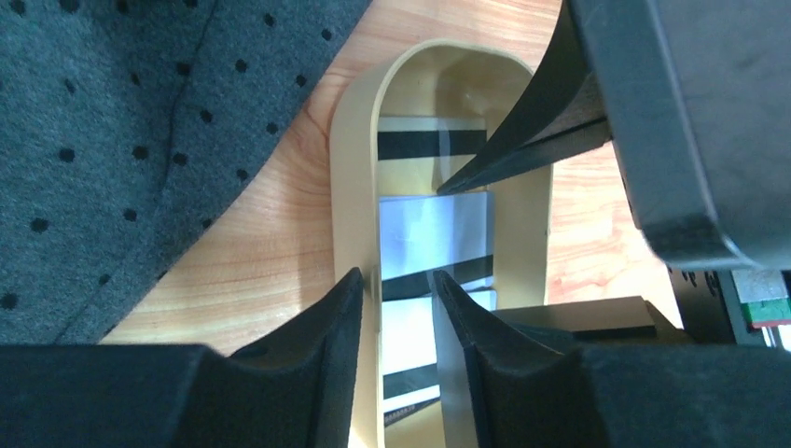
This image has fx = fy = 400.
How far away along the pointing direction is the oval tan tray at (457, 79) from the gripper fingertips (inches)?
4.0 inches along the approach axis.
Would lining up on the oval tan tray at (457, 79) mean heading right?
yes
